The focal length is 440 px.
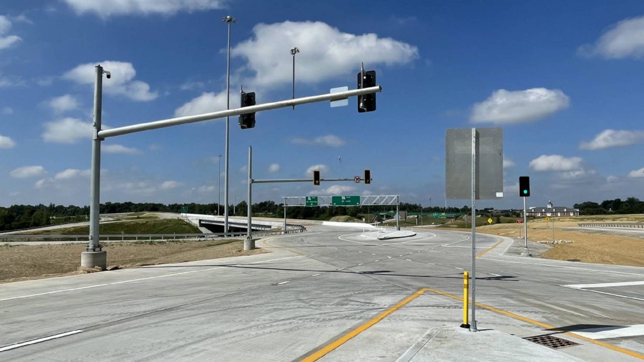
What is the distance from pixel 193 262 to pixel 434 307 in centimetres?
1574

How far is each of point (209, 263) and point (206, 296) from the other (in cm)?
1106

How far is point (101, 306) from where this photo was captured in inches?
394

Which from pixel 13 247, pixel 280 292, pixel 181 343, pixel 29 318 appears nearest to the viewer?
pixel 181 343

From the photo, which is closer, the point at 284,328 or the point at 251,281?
the point at 284,328

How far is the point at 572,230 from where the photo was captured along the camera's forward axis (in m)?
70.2

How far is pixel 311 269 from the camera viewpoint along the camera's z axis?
61.0 feet

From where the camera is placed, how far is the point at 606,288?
1303 centimetres

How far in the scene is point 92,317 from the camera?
8.87m

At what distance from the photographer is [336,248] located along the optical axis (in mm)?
34750

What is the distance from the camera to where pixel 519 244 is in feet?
128

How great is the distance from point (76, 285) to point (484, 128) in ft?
42.7

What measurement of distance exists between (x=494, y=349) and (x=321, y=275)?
10.9 meters

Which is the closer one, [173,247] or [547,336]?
[547,336]

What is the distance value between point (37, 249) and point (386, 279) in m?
38.4

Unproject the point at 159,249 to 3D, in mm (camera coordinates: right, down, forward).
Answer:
(-15753, 6647, 42594)

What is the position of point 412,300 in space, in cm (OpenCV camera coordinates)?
(220, 292, 1072)

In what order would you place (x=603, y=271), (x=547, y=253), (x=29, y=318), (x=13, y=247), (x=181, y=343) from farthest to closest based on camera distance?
(x=13, y=247) > (x=547, y=253) > (x=603, y=271) > (x=29, y=318) > (x=181, y=343)

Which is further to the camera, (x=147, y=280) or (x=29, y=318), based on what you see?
(x=147, y=280)

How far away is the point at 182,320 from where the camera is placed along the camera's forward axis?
8594 mm

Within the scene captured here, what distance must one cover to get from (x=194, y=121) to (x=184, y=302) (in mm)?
8227

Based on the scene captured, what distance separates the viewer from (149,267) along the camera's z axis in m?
19.9

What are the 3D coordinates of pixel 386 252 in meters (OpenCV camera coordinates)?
(4.49, 4.94, 30.55)
